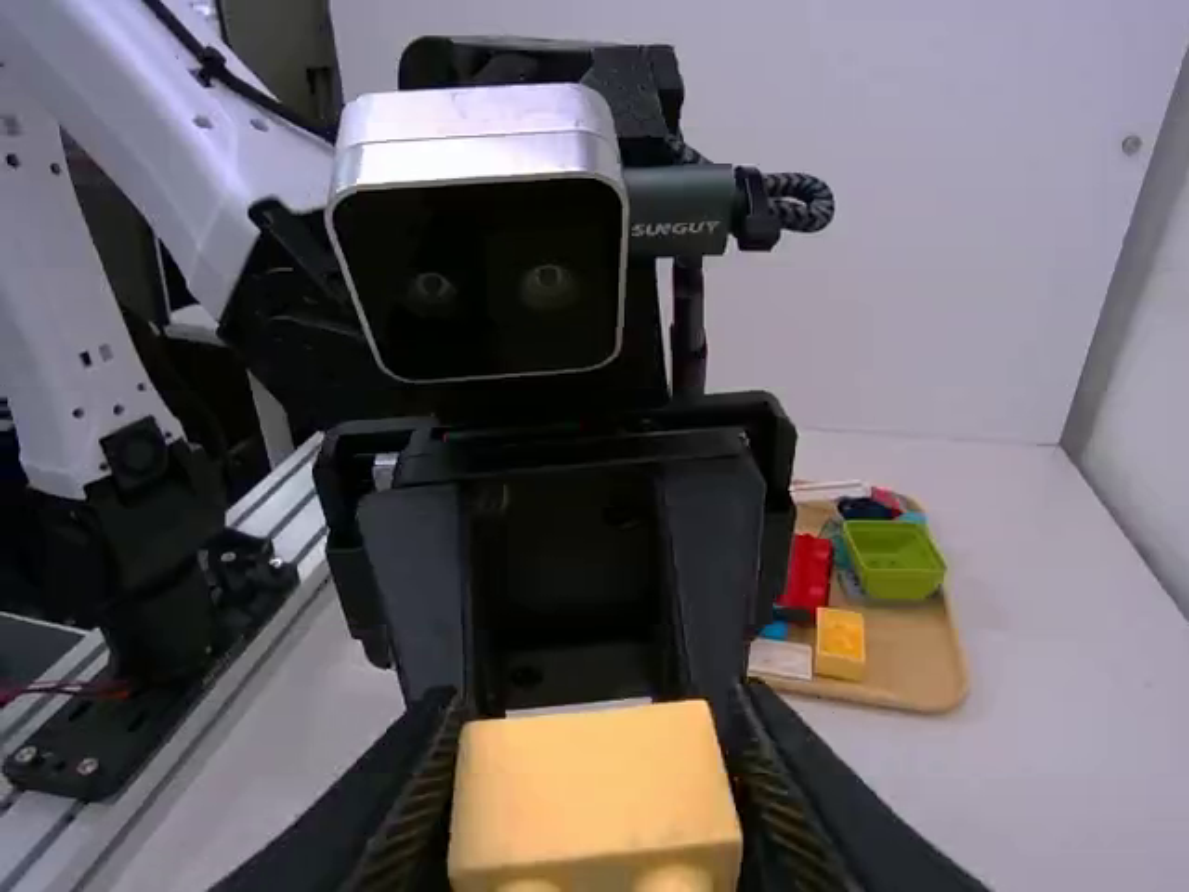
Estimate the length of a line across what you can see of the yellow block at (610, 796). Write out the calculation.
Real span ≈ 3.0 cm
Edge pixels: (456, 796), (731, 796)
Span in the image = 731 − 456 = 275 px
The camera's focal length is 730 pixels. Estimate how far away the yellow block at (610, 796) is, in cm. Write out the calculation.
Depth = focal length × real span / span in the image = 730 × 3.0 / 275 = 8.0 cm
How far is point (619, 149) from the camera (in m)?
0.108
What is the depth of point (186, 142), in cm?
23.3
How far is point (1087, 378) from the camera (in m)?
0.762
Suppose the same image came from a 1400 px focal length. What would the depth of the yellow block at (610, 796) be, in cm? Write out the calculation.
Depth = focal length × real span / span in the image = 1400 × 3.0 / 275 = 15.3 cm
